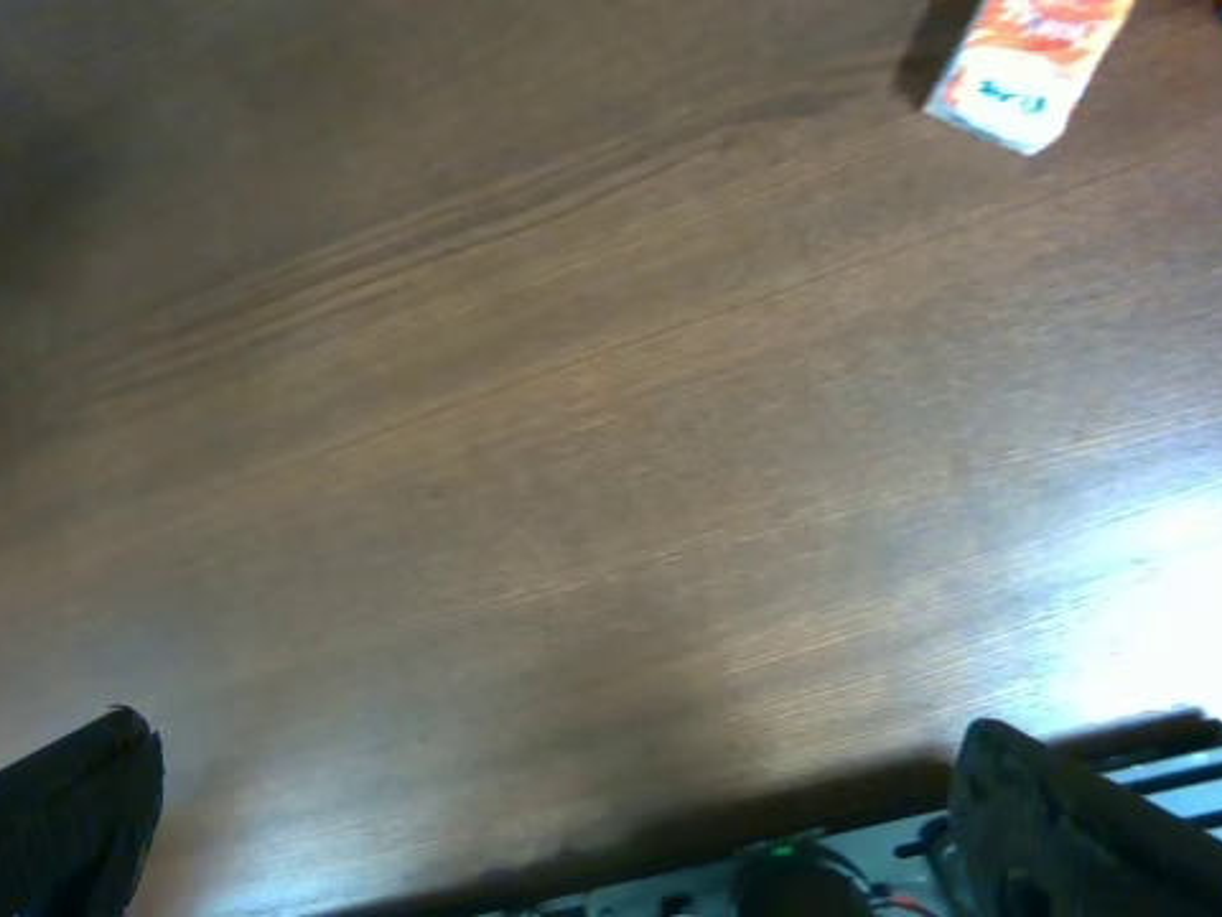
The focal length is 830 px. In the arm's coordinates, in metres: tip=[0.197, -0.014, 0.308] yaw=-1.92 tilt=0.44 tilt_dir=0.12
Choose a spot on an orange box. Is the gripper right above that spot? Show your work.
Orange box: pixel (1032, 49)
Going straight down, the gripper lands at: (692, 503)
Offset right in the picture ≈ 0.139 m
Offset up in the picture ≈ 0.194 m
Picture right, in the arm's axes = (cos(yaw), sin(yaw)) = (cos(-1.92), sin(-1.92)) = (-0.342, -0.940)
Picture up, in the arm's axes = (-sin(yaw), cos(yaw)) = (0.940, -0.342)
Move = offset right × picture right + offset up × picture up = 0.139 × (-0.342, -0.940) + 0.194 × (0.940, -0.342) = (0.135, -0.197) m
Target = tip + move = (0.197, -0.014) + (0.135, -0.197) = (0.332, -0.211) m
Distance to move = √(0.135² + (-0.197)²) = 0.239 m
Lined up (within 0.02 m)? 0.239 ≥ 0.02, so no
